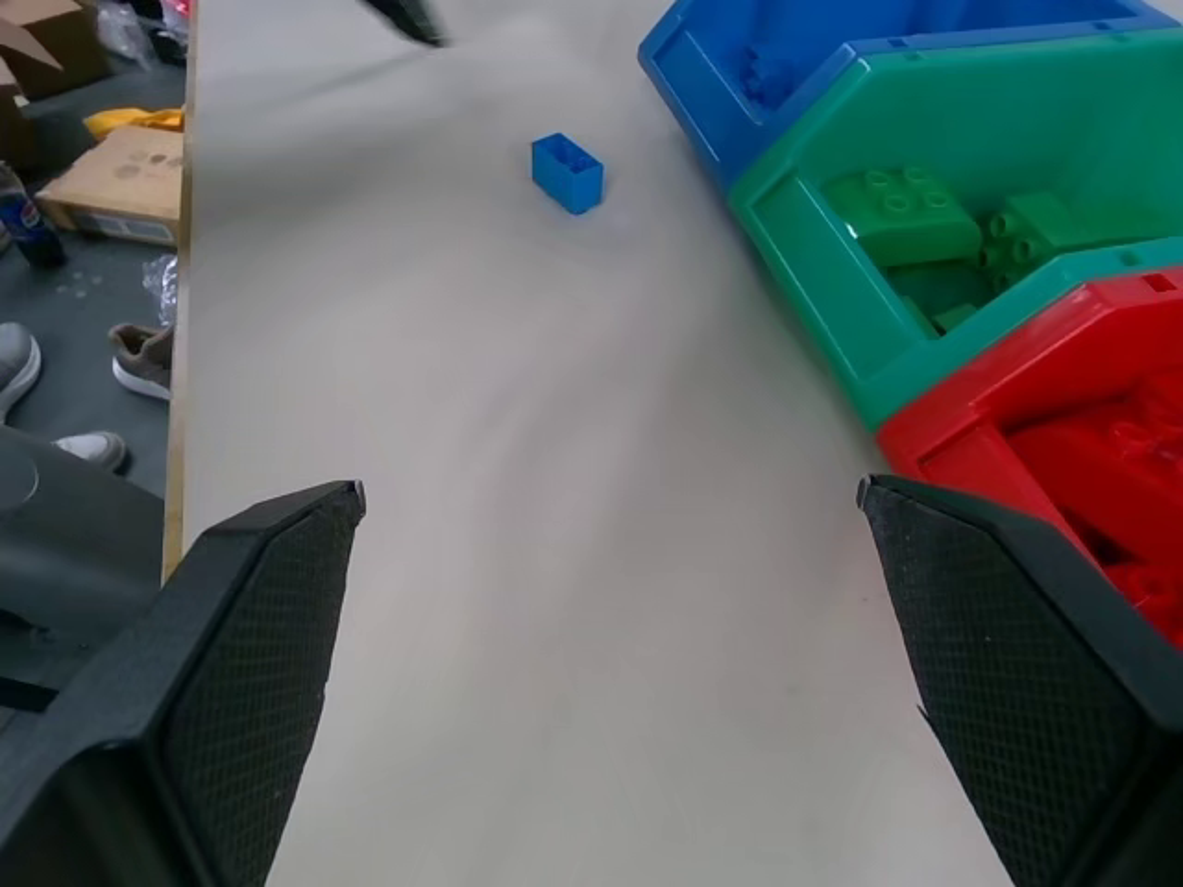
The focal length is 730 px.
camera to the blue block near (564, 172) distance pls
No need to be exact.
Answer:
~32 cm.
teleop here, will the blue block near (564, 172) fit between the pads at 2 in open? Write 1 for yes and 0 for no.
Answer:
1
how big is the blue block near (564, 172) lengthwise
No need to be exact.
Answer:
~4 cm.
